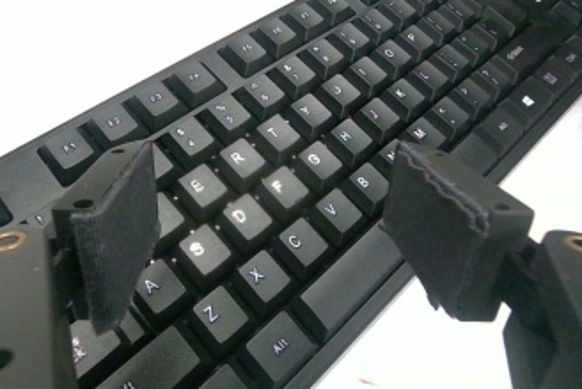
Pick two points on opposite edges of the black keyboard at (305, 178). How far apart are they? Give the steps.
Physical size: about 12.9 cm
Edges: (229, 36), (377, 313)
Apparent size = sqrt((377 - 229)^2 + (313 - 36)^2) = 314 px
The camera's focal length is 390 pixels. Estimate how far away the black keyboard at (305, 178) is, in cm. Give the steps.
Distance = focal length * physical size / apparent size = 390 * 12.9 / 314 = 16.0 cm
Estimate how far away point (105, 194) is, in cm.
8.1
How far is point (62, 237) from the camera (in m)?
0.076
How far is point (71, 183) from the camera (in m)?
0.136
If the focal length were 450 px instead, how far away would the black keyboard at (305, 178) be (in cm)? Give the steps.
Distance = focal length * physical size / apparent size = 450 * 12.9 / 314 = 18.5 cm
